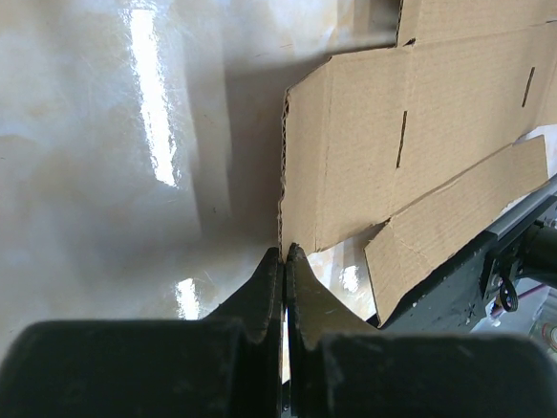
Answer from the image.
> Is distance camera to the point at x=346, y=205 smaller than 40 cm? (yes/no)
yes
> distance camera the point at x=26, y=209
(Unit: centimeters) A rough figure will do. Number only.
9
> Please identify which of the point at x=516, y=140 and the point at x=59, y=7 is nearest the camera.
point at x=59, y=7
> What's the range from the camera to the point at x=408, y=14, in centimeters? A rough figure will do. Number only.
16
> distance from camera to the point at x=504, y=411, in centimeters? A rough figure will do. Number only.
3
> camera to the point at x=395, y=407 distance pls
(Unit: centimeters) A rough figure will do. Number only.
3
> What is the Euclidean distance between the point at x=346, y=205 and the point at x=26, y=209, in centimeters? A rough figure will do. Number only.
13
